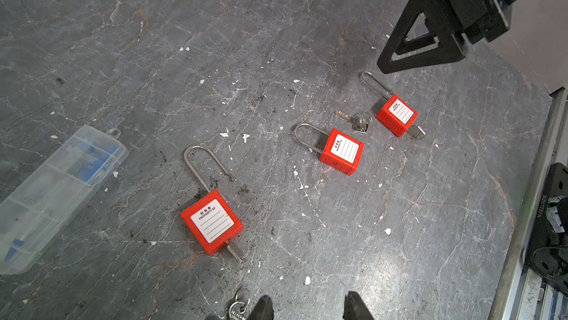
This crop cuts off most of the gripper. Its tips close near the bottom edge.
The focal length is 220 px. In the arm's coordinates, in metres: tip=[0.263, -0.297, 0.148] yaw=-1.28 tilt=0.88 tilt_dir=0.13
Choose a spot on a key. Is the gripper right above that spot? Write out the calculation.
Key: at (360, 122)
Where the gripper would land: (279, 295)
Gap right in the picture ≈ 0.103 m
Gap up in the picture ≈ 0.206 m
Picture right, in the arm's axes = (cos(yaw), sin(yaw)) = (cos(-1.28), sin(-1.28)) = (0.287, -0.958)
Picture up, in the arm's axes = (-sin(yaw), cos(yaw)) = (0.958, 0.287)
Move = gap right × picture right + gap up × picture up = 0.103 × (0.287, -0.958) + 0.206 × (0.958, 0.287) = (0.227, -0.040) m
Goal = tip + move = (0.263, -0.297) + (0.227, -0.040) = (0.490, -0.337) m
Distance to move = √(0.227² + (-0.040)²) = 0.230 m
Lined up (within 0.02 m)? 0.230 ≥ 0.02, so no
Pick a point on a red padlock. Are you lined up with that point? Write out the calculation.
Red padlock: at (341, 153)
Where the gripper would land: (279, 295)
Gap right in the picture ≈ 0.064 m
Gap up in the picture ≈ 0.146 m
Picture right, in the arm's axes = (cos(yaw), sin(yaw)) = (cos(-1.28), sin(-1.28)) = (0.287, -0.958)
Picture up, in the arm's axes = (-sin(yaw), cos(yaw)) = (0.958, 0.287)
Move = gap right × picture right + gap up × picture up = 0.064 × (0.287, -0.958) + 0.146 × (0.958, 0.287) = (0.158, -0.019) m
Goal = tip + move = (0.263, -0.297) + (0.158, -0.019) = (0.421, -0.316) m
Distance to move = √(0.158² + (-0.019)²) = 0.159 m
Lined up (within 0.02 m)? 0.159 ≥ 0.02, so no
